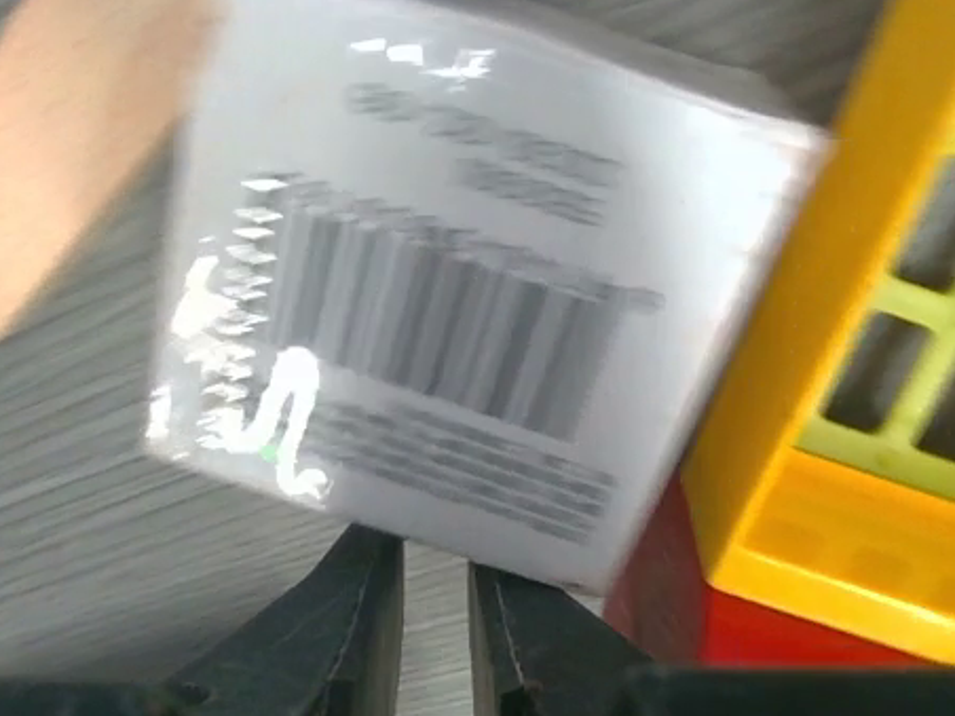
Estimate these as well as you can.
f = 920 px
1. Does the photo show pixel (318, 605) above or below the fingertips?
below
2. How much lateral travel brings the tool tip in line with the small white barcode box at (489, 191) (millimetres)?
right: 6
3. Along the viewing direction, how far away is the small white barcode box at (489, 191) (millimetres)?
80
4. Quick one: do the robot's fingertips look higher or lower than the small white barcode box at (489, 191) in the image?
lower
